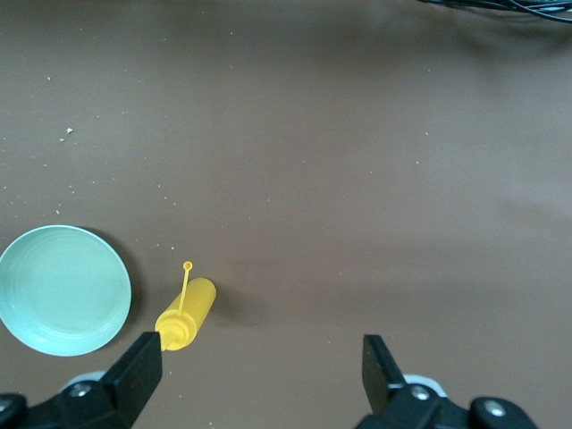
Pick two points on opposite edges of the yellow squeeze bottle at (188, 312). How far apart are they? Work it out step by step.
Physical size ≈ 4.7 cm
Endpoints: (170, 303), (203, 319)
Size in the image = √((203 - 170)² + (319 - 303)²) = 37 px
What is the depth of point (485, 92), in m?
0.518
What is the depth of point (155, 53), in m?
0.498
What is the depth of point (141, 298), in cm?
53.4
